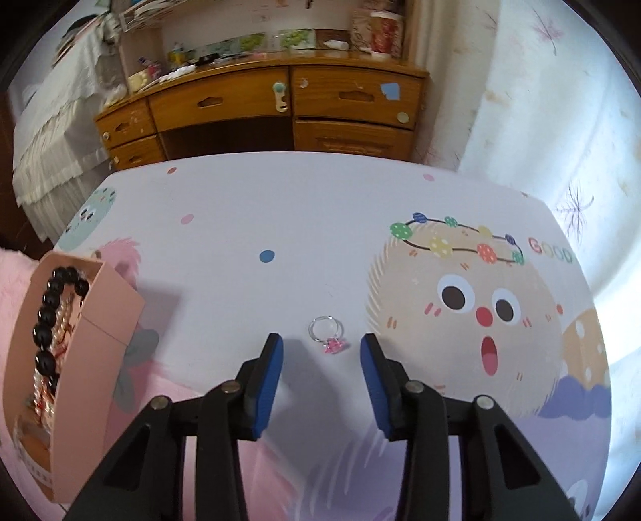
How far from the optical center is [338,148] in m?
0.629

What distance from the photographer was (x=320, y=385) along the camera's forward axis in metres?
0.116

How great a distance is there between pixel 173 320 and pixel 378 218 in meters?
0.163

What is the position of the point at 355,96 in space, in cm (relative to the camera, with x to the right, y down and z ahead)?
(8.6, -45.1, 49.2)

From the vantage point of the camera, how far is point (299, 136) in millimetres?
612

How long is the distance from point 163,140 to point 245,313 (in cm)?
86.4

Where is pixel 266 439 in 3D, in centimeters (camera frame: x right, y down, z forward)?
(-2.7, 8.1, 10.0)

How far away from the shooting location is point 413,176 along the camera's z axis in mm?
218

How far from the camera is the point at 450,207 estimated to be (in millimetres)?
193

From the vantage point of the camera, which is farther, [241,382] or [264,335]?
[264,335]

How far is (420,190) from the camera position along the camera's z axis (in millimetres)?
206

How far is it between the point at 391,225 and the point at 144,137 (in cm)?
93.2

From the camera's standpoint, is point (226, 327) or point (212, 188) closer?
point (226, 327)

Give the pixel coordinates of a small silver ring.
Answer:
(327, 336)

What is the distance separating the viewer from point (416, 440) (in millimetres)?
50

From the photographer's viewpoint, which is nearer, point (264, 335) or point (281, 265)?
point (264, 335)

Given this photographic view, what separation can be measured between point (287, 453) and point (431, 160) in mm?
587

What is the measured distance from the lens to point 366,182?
208 millimetres
